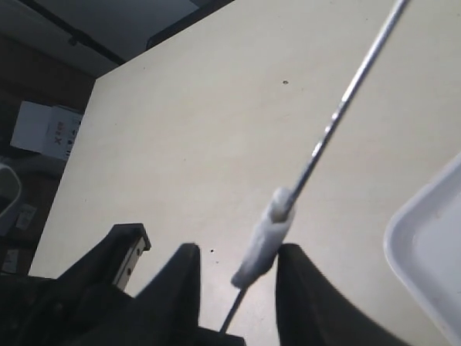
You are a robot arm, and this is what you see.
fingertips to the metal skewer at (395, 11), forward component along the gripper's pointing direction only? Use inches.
10.7 in
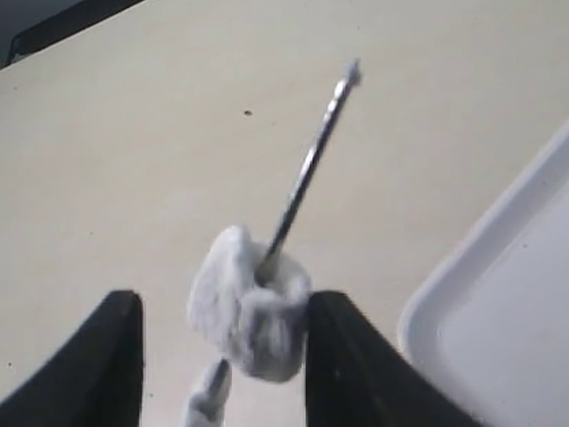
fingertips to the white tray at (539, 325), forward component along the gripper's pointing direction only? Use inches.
6.4 in
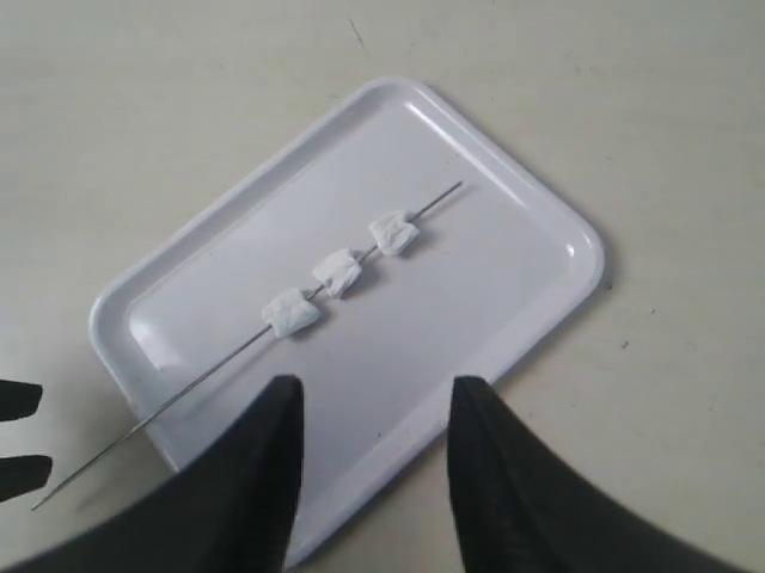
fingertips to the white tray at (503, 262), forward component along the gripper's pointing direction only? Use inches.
8.5 in
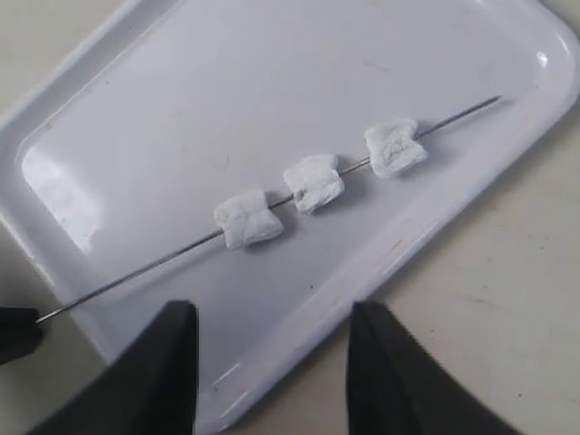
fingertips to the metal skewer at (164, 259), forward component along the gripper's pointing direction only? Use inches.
7.0 in
